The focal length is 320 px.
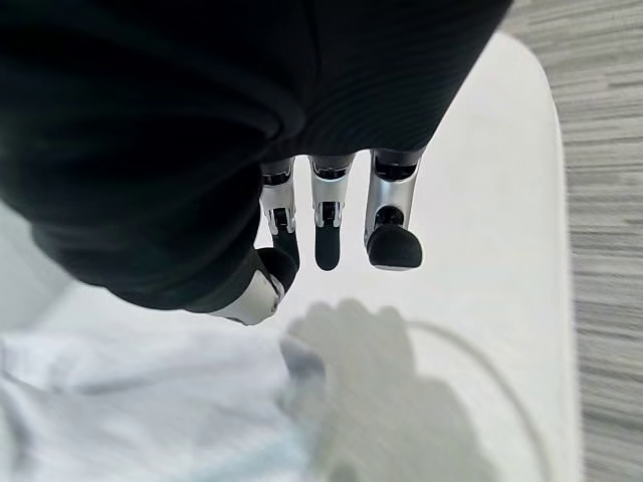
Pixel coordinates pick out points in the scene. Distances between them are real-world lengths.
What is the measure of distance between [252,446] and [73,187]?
15.6 centimetres

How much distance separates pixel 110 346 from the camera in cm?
21.0

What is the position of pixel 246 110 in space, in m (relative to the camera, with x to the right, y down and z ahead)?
(-0.010, -0.024, 0.053)

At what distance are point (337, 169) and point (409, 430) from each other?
4.85 inches

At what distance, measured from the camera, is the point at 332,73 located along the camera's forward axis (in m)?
0.066

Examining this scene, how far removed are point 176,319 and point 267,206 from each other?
0.119 meters

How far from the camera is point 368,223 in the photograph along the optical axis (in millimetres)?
140

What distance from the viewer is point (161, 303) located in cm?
7.0

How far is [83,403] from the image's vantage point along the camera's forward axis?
0.617 ft

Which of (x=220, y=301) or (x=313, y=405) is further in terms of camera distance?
(x=313, y=405)

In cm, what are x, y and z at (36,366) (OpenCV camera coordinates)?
(-18.0, 7.3, 21.1)

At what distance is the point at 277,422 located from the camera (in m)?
0.164

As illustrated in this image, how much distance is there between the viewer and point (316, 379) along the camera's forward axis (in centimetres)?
17.1

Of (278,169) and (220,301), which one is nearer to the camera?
(220,301)

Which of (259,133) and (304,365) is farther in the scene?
(304,365)

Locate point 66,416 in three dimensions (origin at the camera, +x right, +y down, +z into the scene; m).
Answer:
(-0.139, 0.093, 0.184)

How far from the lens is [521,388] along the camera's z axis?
0.156 meters

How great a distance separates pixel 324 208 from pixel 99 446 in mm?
174

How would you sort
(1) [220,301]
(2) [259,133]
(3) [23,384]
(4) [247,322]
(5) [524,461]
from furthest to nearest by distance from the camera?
(3) [23,384], (5) [524,461], (4) [247,322], (1) [220,301], (2) [259,133]

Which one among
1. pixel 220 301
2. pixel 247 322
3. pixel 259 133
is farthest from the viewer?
pixel 247 322

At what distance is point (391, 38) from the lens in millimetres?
59

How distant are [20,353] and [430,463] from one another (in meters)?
0.267

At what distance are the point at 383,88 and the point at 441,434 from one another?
0.147 meters
